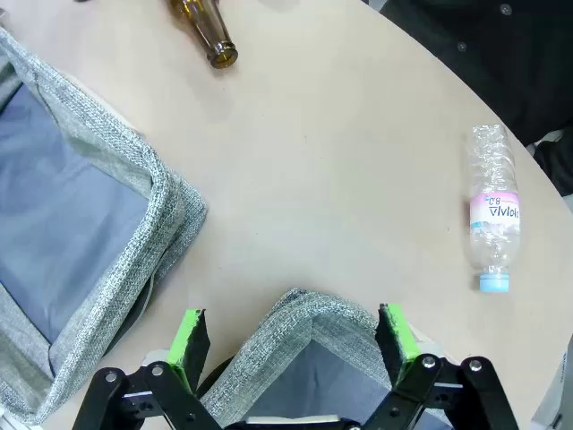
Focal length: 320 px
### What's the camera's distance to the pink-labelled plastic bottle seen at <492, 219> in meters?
0.276

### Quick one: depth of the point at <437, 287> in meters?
0.289

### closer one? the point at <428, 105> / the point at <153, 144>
point at <153, 144>

